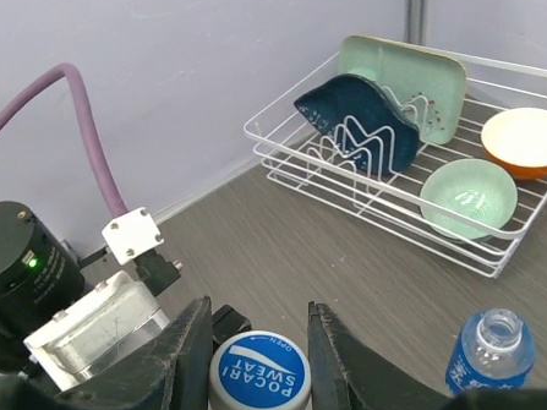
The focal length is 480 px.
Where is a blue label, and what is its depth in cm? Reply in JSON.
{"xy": [262, 367], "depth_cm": 12.9}
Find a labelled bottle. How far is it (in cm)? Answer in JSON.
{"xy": [493, 355], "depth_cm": 36.0}
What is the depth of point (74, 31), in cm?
59.1
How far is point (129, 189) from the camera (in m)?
0.781
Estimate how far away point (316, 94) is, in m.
0.708
